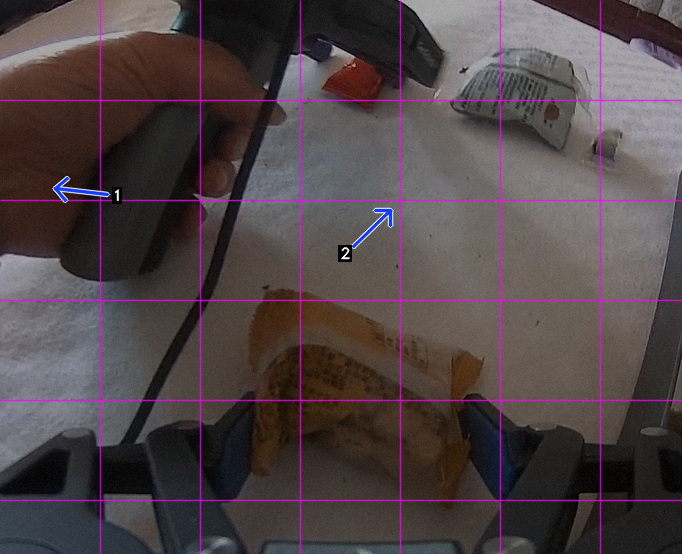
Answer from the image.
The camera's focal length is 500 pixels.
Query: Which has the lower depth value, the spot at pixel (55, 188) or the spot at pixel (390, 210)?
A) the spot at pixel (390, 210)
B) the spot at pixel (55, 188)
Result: B) the spot at pixel (55, 188)
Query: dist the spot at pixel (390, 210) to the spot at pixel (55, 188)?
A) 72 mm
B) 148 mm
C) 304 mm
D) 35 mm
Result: B) 148 mm
